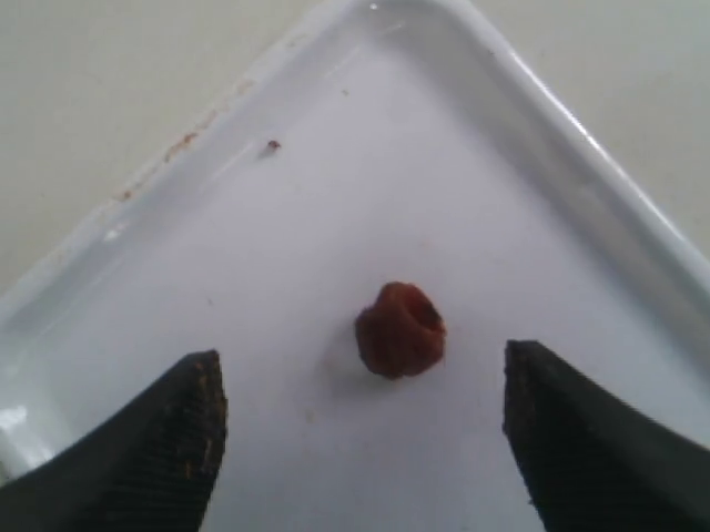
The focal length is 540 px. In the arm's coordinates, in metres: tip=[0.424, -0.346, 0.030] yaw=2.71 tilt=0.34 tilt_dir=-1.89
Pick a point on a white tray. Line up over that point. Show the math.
White tray: at (429, 166)
Where the gripper would land: (364, 354)
Error right in the image ≈ 0.019 m
Error up in the image ≈ 0.054 m
Image right, in the arm's axes = (cos(yaw), sin(yaw)) = (cos(2.71), sin(2.71)) = (-0.908, 0.418)
Image up, in the arm's axes = (-sin(yaw), cos(yaw)) = (-0.418, -0.908)
Move = error right × image right + error up × image up = 0.019 × (-0.908, 0.418) + 0.054 × (-0.418, -0.908) = (-0.040, -0.041) m
Goal = tip + move = (0.424, -0.346) + (-0.040, -0.041) = (0.384, -0.387) m
Length of the move = √((-0.040)² + (-0.041)²) = 0.057 m
Lined up already (within 0.02 m)? 0.057 ≥ 0.02, so no
